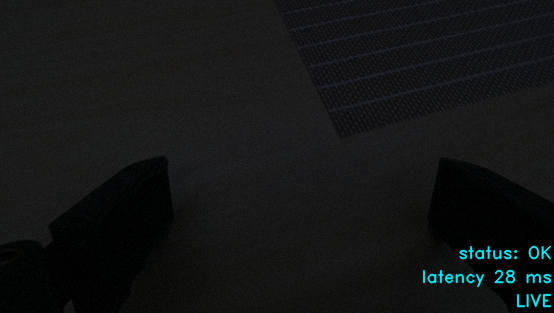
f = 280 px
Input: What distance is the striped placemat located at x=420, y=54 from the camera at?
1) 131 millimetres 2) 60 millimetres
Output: 1
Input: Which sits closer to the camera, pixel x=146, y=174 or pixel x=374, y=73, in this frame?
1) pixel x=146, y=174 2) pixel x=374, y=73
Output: 1
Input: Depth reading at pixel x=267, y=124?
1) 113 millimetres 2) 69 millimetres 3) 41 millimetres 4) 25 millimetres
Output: 1
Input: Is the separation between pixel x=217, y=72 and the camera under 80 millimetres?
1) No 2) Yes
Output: 1
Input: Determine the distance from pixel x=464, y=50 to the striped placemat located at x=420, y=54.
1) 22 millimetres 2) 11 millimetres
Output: 1
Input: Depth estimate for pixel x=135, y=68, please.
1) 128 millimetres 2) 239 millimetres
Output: 1
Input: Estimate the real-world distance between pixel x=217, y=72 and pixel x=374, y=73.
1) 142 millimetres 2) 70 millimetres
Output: 2
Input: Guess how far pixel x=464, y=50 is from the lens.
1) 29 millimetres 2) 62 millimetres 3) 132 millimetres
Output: 3
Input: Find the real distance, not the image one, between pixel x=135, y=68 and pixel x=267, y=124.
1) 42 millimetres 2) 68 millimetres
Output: 2
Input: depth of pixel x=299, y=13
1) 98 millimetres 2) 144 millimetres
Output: 2
